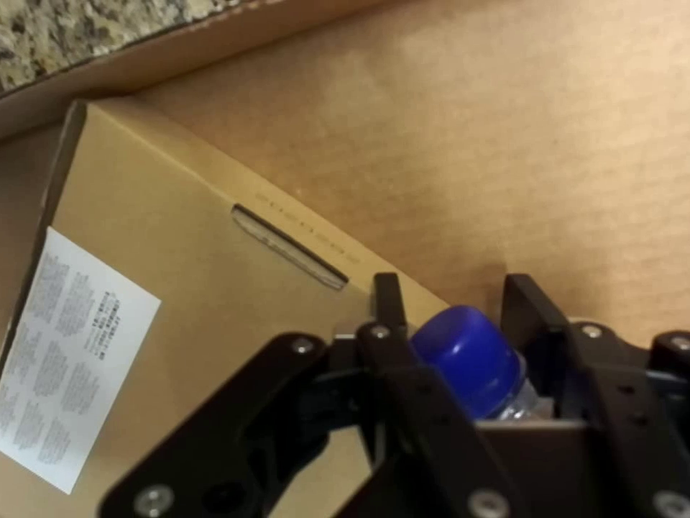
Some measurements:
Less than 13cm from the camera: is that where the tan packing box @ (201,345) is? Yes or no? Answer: No.
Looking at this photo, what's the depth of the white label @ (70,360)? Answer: Approximately 21.0cm.
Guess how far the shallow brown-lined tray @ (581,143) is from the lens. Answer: Approximately 16.2cm.
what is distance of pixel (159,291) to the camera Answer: Approximately 18.9cm.
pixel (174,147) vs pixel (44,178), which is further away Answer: Pixel (44,178).
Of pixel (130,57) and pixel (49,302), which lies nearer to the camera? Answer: Pixel (130,57).
